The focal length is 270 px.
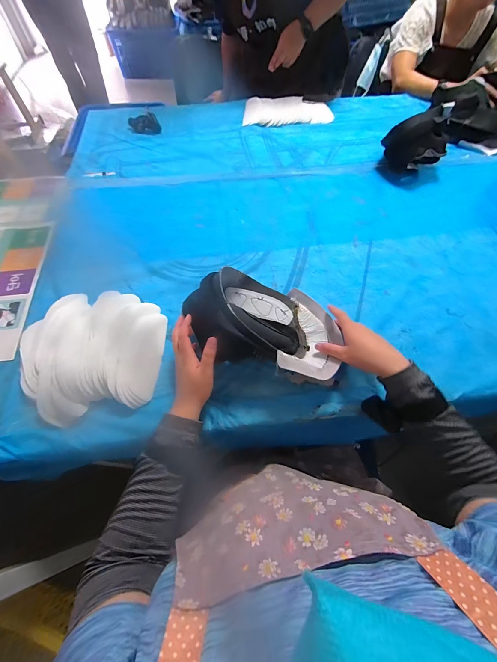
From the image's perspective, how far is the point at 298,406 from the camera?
47.8cm

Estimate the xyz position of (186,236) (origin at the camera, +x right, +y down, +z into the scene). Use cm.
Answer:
(-15.9, -24.2, 67.9)

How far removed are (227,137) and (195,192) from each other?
308 mm

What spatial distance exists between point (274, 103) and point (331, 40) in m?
0.26

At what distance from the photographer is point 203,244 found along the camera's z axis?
0.67 meters

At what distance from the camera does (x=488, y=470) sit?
37.9 centimetres

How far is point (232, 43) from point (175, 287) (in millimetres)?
1147

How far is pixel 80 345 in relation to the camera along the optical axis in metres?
0.47

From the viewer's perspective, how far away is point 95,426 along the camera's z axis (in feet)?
1.47

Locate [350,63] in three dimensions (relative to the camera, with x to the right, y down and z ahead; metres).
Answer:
(0.549, -1.446, 1.459)

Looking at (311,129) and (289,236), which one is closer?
(289,236)

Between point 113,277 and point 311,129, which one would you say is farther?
point 311,129

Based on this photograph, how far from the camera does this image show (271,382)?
1.628 feet

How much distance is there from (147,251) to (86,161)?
472 millimetres

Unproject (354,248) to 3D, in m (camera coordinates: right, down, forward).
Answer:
(0.265, -0.207, 0.678)

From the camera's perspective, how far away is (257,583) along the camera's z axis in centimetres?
22.5

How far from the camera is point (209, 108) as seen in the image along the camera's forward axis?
1017 millimetres

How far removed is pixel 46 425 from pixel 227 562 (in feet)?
1.23

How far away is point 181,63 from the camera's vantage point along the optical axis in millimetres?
1490

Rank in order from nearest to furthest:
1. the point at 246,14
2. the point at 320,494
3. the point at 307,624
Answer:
the point at 307,624, the point at 320,494, the point at 246,14

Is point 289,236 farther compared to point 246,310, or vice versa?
point 289,236

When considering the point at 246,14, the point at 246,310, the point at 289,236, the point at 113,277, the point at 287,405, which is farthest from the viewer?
the point at 246,14

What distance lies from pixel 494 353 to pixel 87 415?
779 mm
